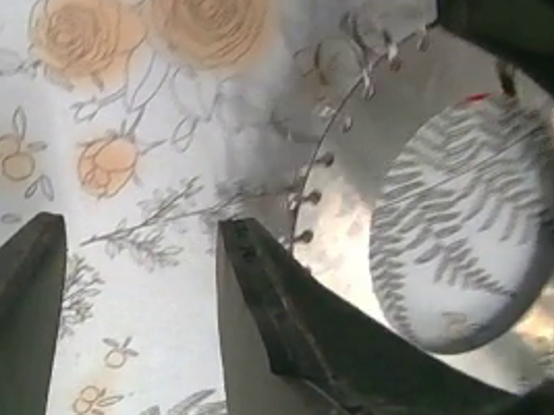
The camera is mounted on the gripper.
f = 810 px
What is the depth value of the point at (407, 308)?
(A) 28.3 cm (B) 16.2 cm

(A)

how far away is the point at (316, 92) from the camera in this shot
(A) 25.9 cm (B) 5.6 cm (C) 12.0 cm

(A)

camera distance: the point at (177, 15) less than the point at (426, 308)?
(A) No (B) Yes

(B)

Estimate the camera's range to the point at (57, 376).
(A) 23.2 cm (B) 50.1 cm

(A)

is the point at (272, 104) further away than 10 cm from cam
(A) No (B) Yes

(B)

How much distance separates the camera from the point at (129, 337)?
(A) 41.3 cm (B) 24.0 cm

(B)

